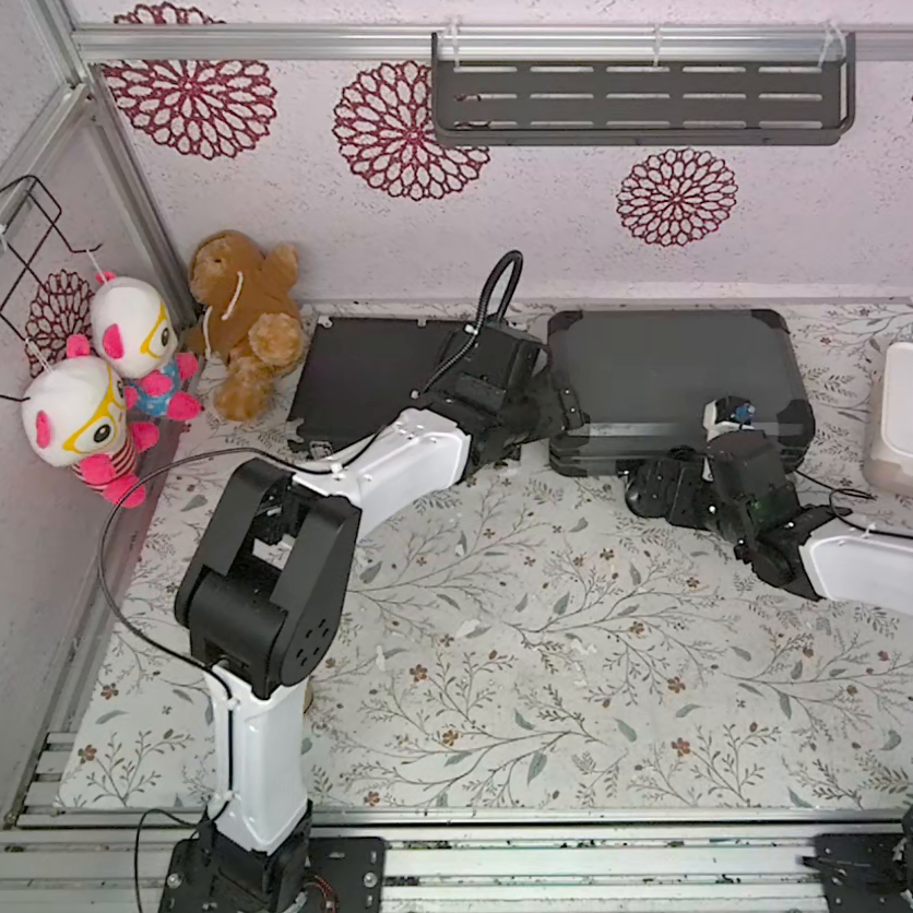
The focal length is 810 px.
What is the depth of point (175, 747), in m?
0.833
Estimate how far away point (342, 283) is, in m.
1.252
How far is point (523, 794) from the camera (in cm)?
80.9
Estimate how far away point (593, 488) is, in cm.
103.8
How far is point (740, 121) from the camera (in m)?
0.960
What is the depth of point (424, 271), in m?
1.250
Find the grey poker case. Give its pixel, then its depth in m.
(645, 382), 1.008 m
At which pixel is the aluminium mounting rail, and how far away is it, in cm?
(617, 876), 76.9 cm
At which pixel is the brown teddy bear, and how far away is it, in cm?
(250, 331), 100.6 cm
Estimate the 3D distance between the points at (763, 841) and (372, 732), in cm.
40.4
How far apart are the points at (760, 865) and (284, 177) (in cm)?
99.1
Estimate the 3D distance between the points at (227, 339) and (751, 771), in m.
0.838
